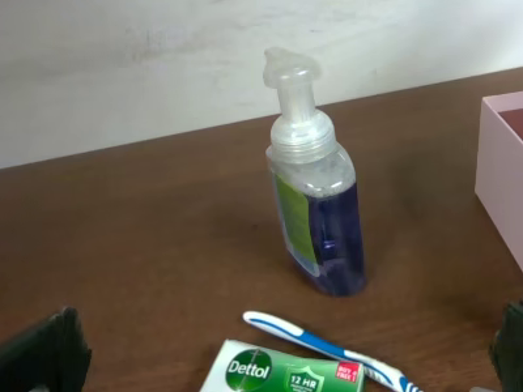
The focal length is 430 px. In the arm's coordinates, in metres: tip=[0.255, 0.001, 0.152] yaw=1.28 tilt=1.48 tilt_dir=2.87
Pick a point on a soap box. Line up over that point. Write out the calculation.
Soap box: pixel (262, 380)
Where the gripper would land: below the picture
Error right in the picture ≈ -0.040 m
Error up in the picture ≈ 0.078 m
Picture right, in the arm's axes = (cos(yaw), sin(yaw)) = (cos(1.28), sin(1.28)) = (0.287, 0.958)
Picture up, in the arm's axes = (-sin(yaw), cos(yaw)) = (-0.958, 0.287)
Move = error right · picture right + error up · picture up = -0.040 · (0.287, 0.958) + 0.078 · (-0.958, 0.287) = (-0.086, -0.016) m
Target = tip + move = (0.255, 0.001) + (-0.086, -0.016) = (0.169, -0.015) m
Length of the move = √((-0.086)² + (-0.016)²) = 0.087 m
Lined up before the move (within 0.02 m)? 0.087 ≥ 0.02, so no
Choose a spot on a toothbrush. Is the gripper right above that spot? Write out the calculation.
Toothbrush: pixel (264, 322)
Where the gripper would land: below the picture
Error right in the picture ≈ -0.047 m
Error up in the picture ≈ 0.137 m
Picture right, in the arm's axes = (cos(yaw), sin(yaw)) = (cos(1.28), sin(1.28)) = (0.287, 0.958)
Picture up, in the arm's axes = (-sin(yaw), cos(yaw)) = (-0.958, 0.287)
Move = error right · picture right + error up · picture up = -0.047 · (0.287, 0.958) + 0.137 · (-0.958, 0.287) = (-0.145, -0.006) m
Target = tip + move = (0.255, 0.001) + (-0.145, -0.006) = (0.110, -0.005) m
Length of the move = √((-0.145)² + (-0.006)²) = 0.145 m
Lined up (within 0.02 m)? 0.145 ≥ 0.02, so no
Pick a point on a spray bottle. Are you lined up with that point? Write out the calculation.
Spray bottle: pixel (311, 166)
Where the gripper would land: below the picture
Error right in the picture ≈ 0.002 m
Error up in the picture ≈ 0.162 m
Picture right, in the arm's axes = (cos(yaw), sin(yaw)) = (cos(1.28), sin(1.28)) = (0.287, 0.958)
Picture up, in the arm's axes = (-sin(yaw), cos(yaw)) = (-0.958, 0.287)
Move = error right · picture right + error up · picture up = 0.002 · (0.287, 0.958) + 0.162 · (-0.958, 0.287) = (-0.155, 0.048) m
Target = tip + move = (0.255, 0.001) + (-0.155, 0.048) = (0.100, 0.049) m
Length of the move = √((-0.155)² + 0.048²) = 0.162 m
Lined up (within 0.02 m)? 0.162 ≥ 0.02, so no
